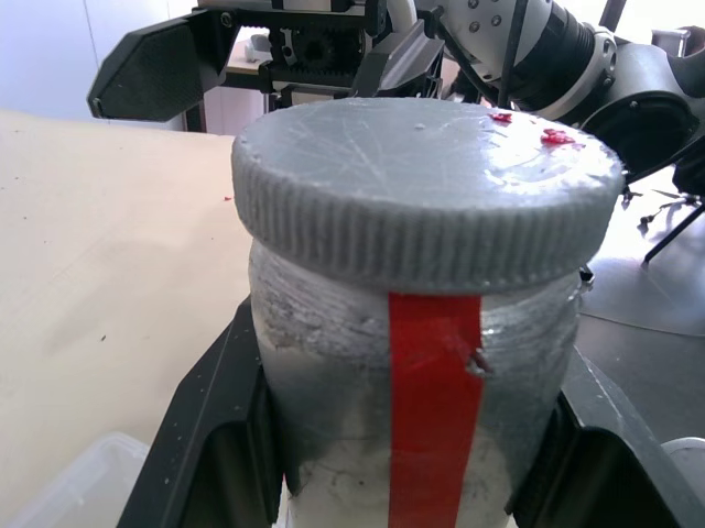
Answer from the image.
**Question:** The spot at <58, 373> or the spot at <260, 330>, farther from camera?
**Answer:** The spot at <58, 373> is further.

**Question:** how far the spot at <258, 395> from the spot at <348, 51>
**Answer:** The distance is about 129 mm.

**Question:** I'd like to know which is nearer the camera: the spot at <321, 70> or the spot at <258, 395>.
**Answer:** Pretty sure it's the spot at <258, 395>.

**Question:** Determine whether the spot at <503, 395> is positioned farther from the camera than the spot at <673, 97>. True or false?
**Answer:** false

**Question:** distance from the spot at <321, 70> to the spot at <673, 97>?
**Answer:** That's roughly 223 mm.

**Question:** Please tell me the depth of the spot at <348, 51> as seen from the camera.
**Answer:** The spot at <348, 51> sits about 150 mm away.

